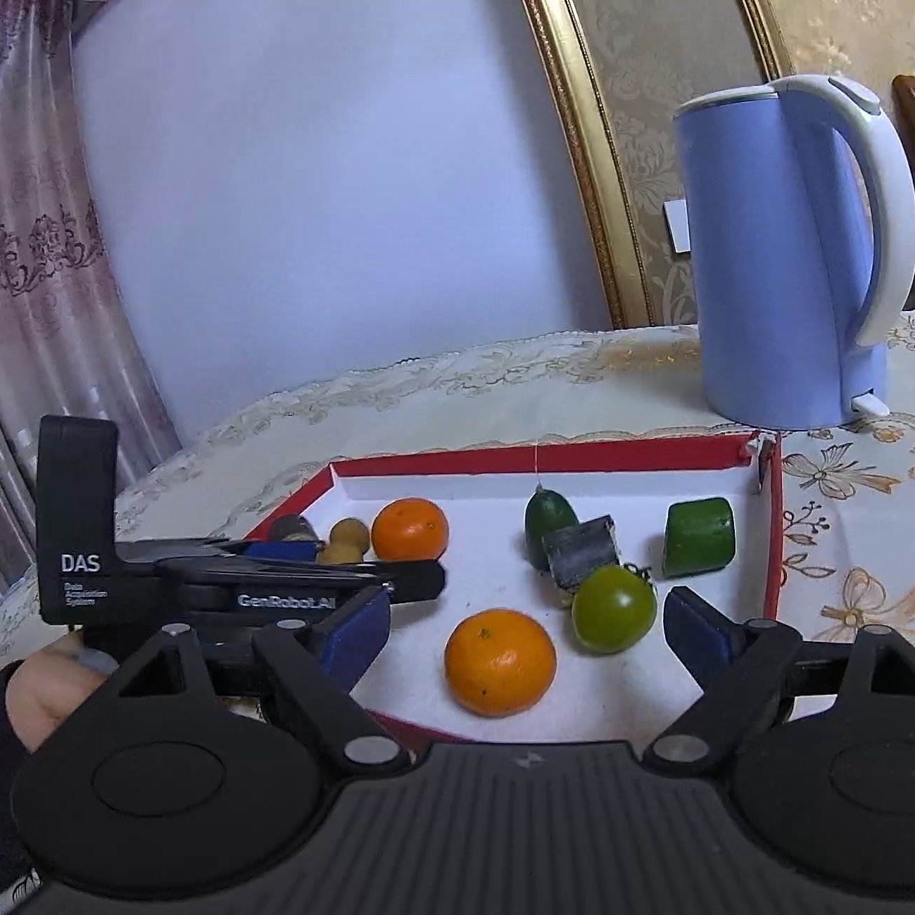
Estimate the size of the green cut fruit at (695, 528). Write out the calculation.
True size ≈ 3.3 cm
Edges: (691, 501), (702, 572)
Apparent size = √((702 − 691)² + (572 − 501)²) = 72 px
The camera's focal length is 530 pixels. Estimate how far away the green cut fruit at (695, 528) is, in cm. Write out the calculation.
Distance = focal length × true size / apparent size = 530 × 3.3 / 72 = 24.3 cm
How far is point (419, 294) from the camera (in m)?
1.00
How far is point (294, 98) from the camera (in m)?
0.82
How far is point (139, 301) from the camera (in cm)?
110.7
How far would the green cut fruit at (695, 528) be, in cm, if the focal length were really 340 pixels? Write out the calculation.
Distance = focal length × true size / apparent size = 340 × 3.3 / 72 = 15.6 cm
